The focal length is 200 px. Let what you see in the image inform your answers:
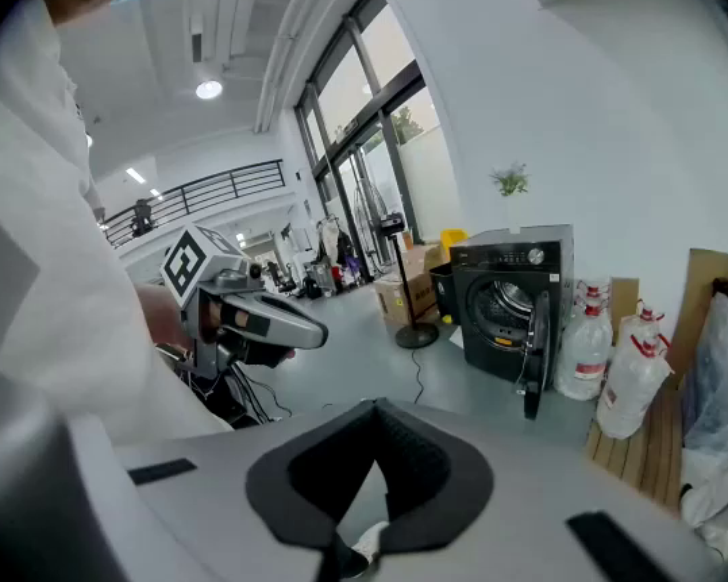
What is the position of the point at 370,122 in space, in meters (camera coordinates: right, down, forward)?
(0.067, -2.315, 2.366)

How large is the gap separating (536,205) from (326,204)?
399.4 centimetres

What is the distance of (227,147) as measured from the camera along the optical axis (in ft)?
12.997

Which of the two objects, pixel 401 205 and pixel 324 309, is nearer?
pixel 401 205

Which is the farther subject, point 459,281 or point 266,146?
point 266,146

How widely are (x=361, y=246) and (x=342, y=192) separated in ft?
3.533

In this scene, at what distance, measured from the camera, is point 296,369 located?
189.1 cm

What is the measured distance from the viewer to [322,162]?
3734 millimetres

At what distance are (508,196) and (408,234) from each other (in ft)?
5.076

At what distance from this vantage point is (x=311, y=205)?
4.314 metres

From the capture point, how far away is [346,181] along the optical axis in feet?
11.461

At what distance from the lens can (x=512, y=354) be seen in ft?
3.147

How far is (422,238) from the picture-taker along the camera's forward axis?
8.635 ft

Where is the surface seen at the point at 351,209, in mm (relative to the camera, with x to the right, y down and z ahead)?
(-233, -1514, 3687)

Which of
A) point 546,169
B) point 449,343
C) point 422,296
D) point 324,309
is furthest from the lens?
point 324,309

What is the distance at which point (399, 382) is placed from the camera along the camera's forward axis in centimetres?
136.8

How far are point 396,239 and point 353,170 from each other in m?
2.241

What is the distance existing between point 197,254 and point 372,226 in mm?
3316

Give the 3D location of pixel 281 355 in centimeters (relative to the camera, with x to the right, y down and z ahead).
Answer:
(-9.7, 7.5, 22.3)

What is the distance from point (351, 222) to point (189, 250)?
12.216ft

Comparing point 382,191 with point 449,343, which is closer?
point 449,343

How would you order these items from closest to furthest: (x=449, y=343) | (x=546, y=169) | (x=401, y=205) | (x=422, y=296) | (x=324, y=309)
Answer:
(x=546, y=169), (x=449, y=343), (x=422, y=296), (x=401, y=205), (x=324, y=309)

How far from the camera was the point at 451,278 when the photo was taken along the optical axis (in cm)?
165.0
